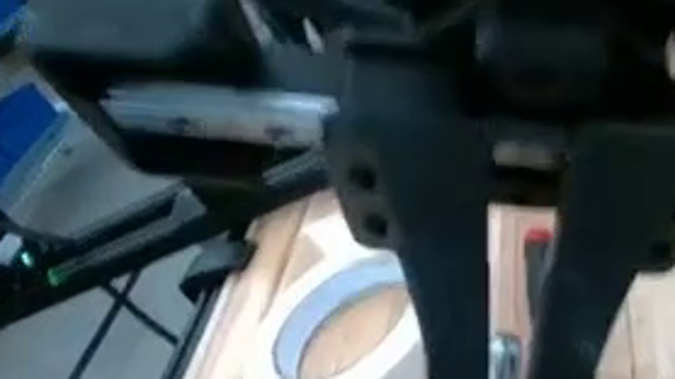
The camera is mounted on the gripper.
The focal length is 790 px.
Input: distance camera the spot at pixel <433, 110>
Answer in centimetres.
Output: 13.8 cm
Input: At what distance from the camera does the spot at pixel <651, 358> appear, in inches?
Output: 10.7 in
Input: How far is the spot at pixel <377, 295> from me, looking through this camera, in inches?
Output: 16.2 in
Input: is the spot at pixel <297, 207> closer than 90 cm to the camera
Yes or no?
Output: yes
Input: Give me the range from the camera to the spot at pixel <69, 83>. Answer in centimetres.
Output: 15.5 cm
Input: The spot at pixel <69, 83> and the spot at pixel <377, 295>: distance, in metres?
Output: 0.275 m
